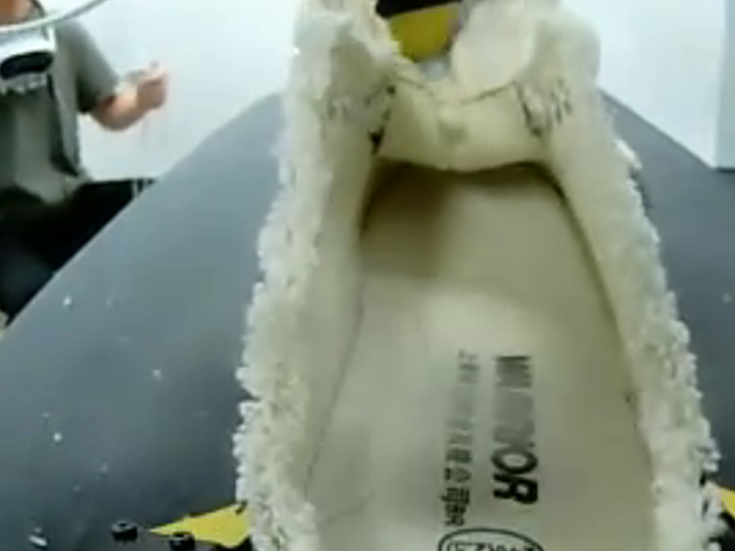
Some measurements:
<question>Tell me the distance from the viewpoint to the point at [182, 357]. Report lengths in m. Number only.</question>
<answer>0.201</answer>
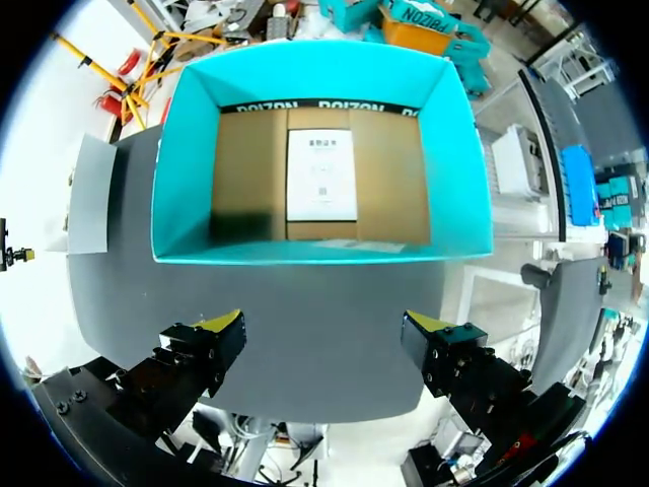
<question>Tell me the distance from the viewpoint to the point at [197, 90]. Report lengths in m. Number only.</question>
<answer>0.234</answer>
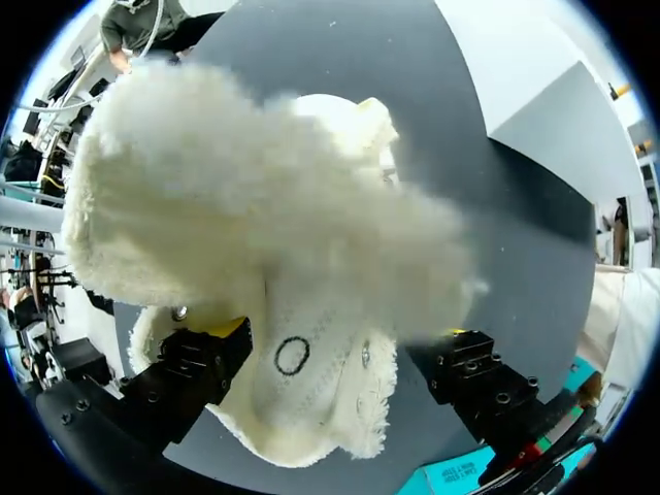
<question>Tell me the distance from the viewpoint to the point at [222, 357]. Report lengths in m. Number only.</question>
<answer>0.073</answer>
